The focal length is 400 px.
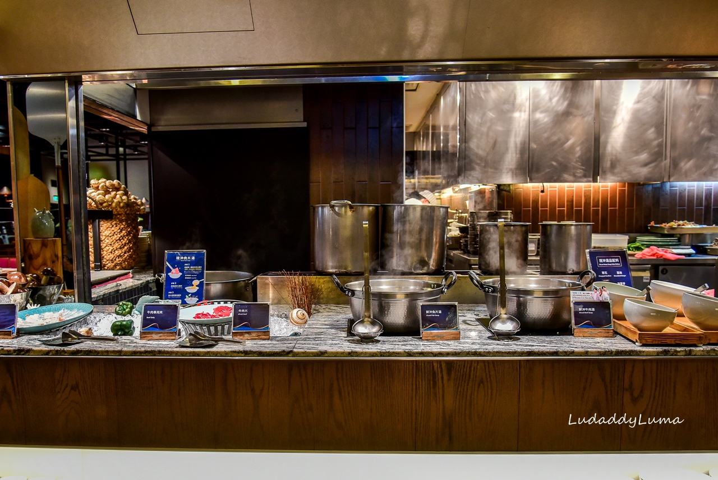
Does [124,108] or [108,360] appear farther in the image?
[124,108]

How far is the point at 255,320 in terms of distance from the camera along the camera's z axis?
148cm

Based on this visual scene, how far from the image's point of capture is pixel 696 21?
163cm

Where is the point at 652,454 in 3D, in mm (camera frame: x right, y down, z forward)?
(971, 710, 1342)

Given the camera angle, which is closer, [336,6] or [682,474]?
[682,474]

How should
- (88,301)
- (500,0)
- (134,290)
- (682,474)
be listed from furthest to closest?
(134,290) > (88,301) > (500,0) > (682,474)

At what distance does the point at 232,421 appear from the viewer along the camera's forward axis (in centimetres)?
140

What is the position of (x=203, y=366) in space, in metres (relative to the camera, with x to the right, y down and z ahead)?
(-0.53, 0.44, 1.39)

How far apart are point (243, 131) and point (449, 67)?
209 centimetres

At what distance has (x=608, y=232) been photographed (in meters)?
4.78

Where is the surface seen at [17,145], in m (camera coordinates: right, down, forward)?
(-1.70, -0.47, 2.02)

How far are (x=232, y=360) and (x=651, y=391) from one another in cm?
141

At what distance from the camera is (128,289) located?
288 centimetres

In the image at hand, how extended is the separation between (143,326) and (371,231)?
1065 mm

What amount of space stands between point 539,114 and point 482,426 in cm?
365

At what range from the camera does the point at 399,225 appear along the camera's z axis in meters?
1.96

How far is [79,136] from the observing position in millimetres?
2041

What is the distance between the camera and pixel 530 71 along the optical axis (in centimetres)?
179

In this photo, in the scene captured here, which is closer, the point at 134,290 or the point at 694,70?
the point at 694,70

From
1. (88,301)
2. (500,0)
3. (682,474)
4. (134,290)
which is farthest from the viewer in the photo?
(134,290)

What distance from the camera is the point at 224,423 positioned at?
140 centimetres

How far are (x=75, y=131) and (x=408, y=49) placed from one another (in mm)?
1680

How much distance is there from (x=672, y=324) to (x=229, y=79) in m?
2.06
